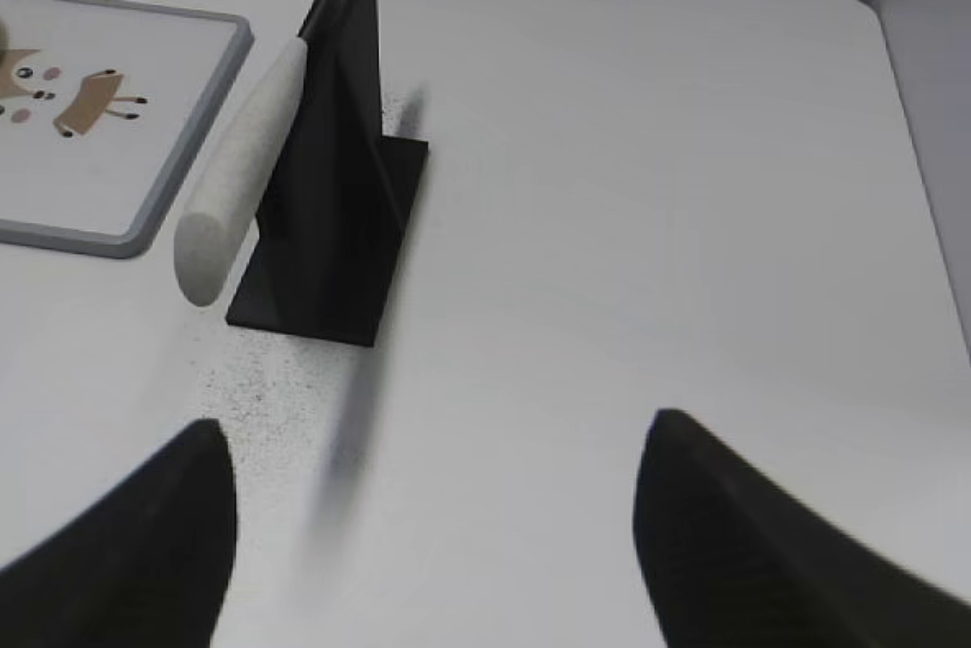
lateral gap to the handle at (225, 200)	Left by 6.9 cm
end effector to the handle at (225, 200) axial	16.0 cm
